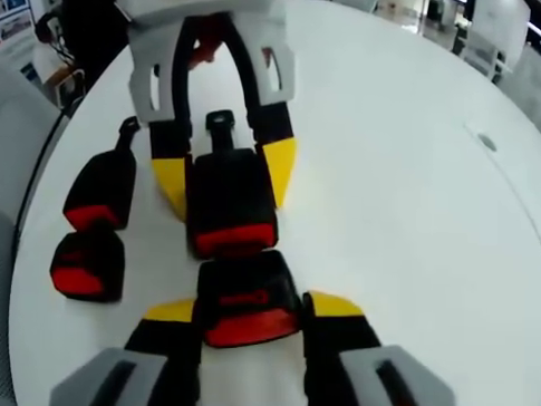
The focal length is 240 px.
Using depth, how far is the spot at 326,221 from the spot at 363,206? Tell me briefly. My estimate is 1.3 inches.
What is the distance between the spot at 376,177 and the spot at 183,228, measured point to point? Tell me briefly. Estimated: 6.2 inches.
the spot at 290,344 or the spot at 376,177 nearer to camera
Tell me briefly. The spot at 290,344 is the nearer one.
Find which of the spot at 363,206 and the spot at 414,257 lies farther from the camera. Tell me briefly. The spot at 363,206 sits farther back.
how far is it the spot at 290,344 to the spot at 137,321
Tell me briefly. Close to 3.6 inches.
